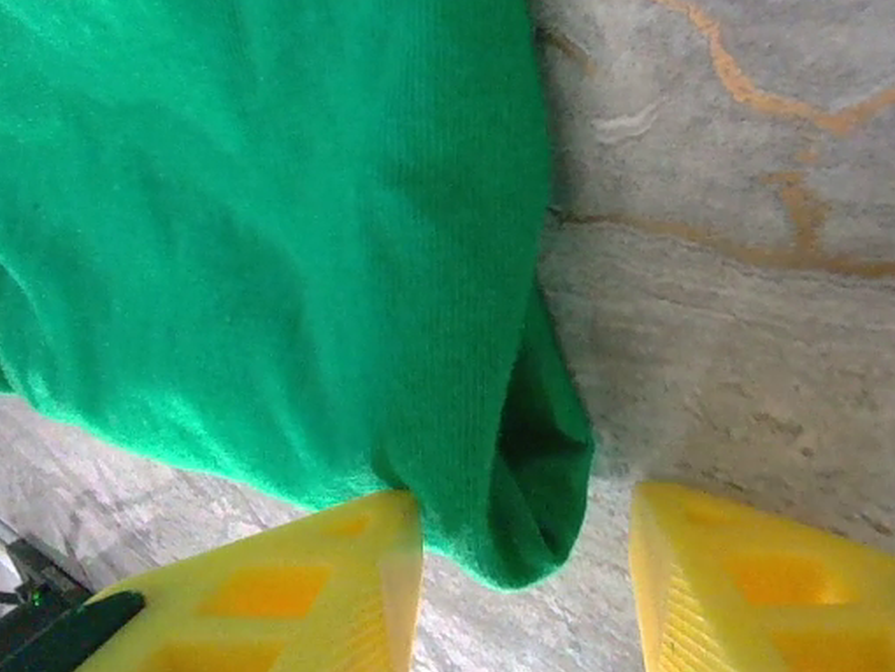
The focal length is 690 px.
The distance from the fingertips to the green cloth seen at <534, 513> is 0.4 centimeters.
